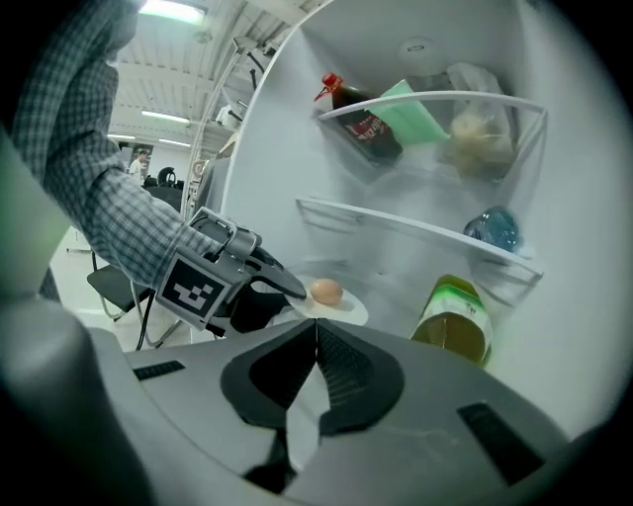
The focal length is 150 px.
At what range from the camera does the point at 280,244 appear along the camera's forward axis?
13.39 inches

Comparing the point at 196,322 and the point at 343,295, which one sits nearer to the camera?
the point at 196,322

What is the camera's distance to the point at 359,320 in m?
0.220

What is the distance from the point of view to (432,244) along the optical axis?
0.356 m

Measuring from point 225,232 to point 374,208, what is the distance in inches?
17.65

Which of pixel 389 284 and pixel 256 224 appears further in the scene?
pixel 389 284

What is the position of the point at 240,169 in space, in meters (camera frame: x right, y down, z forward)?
(-0.134, -0.141, 0.228)

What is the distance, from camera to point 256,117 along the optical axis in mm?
204

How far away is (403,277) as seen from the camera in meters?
0.412

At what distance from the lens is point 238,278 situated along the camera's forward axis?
5.03 inches

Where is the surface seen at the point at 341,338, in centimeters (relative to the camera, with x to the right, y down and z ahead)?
(1.4, 5.0, 7.7)

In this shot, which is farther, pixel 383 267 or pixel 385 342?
pixel 383 267

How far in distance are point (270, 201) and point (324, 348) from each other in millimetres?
274

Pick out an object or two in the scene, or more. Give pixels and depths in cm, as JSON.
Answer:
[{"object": "egg", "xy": [325, 293], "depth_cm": 23.3}, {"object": "dark sauce bottle", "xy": [361, 124], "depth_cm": 26.6}, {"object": "plate", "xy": [348, 309], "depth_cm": 24.0}]

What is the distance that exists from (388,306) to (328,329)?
0.364m

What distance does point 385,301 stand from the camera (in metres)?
0.395

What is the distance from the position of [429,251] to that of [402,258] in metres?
0.083

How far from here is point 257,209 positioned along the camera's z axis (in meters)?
0.275
